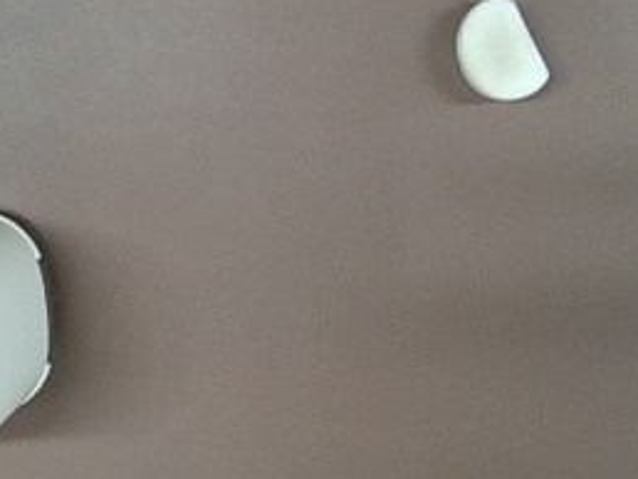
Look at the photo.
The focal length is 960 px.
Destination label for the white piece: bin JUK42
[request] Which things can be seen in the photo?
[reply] A small white piece with one straight edge and a partly visible pale object with a dark rim can be seen on a brownish-grey surface.
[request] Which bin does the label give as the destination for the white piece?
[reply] The label gives bin JUK42 as the destination.
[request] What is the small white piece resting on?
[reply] The small white piece is resting on a plain brownish-grey surface.
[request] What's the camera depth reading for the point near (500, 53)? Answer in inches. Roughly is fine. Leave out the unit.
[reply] 23
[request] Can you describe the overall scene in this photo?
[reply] The photo shows a mostly empty, plain brownish-grey surface. A small white piece with a rounded side and a straight edge lies near the top right. Part of a pale object with a dark outer edge shows at the left side of the frame.
